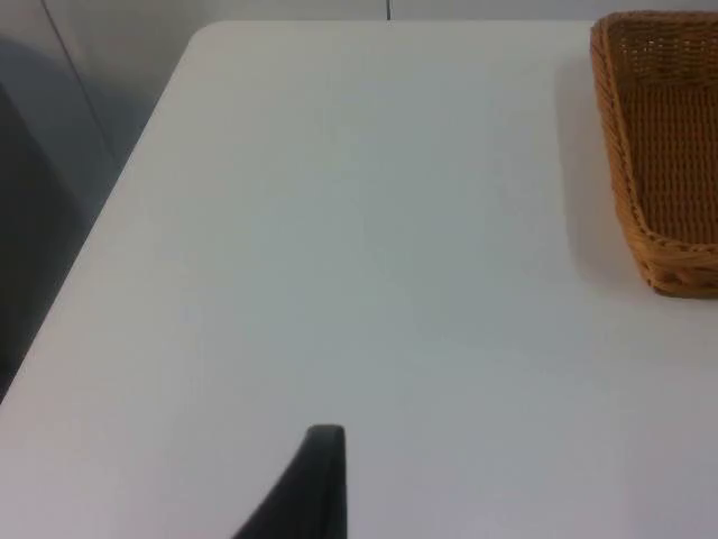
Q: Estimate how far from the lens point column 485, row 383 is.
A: 17.9 in
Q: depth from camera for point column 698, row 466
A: 16.1 in
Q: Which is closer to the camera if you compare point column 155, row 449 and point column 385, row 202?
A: Point column 155, row 449
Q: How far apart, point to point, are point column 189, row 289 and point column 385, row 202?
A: 6.8 in
